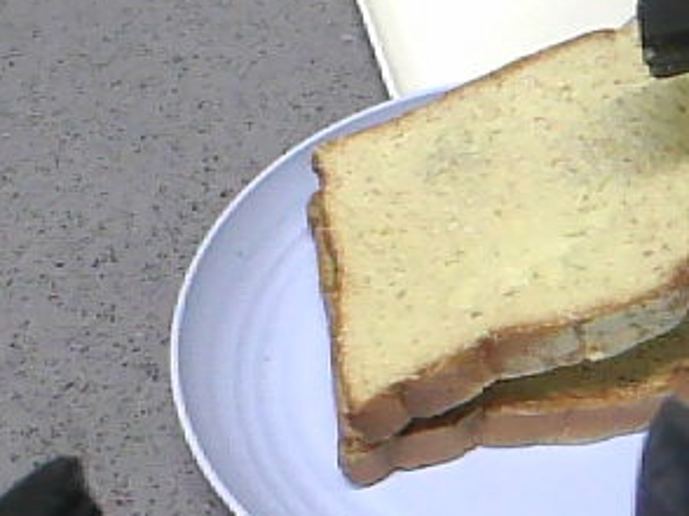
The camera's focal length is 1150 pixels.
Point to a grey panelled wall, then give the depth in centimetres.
I can't find the grey panelled wall in this picture.
